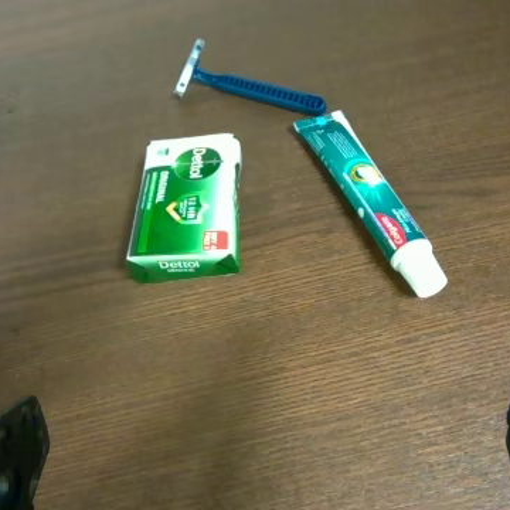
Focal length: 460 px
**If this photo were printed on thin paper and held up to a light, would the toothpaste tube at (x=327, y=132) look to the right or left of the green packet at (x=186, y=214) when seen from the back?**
Left.

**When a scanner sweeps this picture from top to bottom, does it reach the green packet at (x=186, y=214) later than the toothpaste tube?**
Yes.

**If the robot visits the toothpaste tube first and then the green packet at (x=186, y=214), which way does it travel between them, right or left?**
Left.

